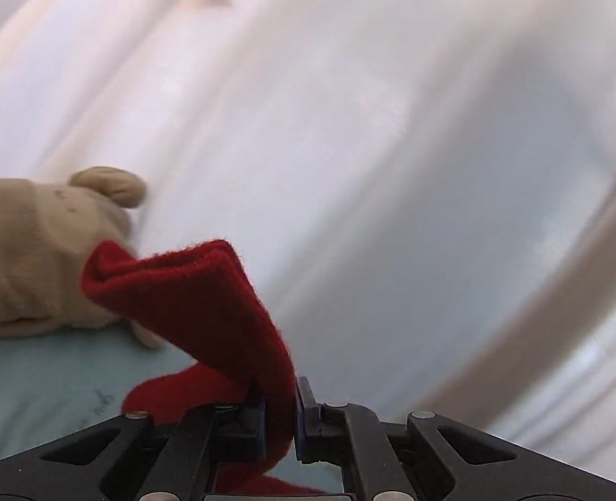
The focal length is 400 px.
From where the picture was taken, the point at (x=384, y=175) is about 40 cm away.
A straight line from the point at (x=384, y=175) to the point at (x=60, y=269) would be 33 cm long.
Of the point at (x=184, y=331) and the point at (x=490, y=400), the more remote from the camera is the point at (x=490, y=400).
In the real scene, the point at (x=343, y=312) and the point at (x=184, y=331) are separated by 35 cm, point to point.
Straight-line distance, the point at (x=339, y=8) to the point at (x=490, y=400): 48 cm.
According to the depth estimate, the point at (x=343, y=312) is 44 cm from the camera.
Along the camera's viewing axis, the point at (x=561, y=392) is 40 cm out.
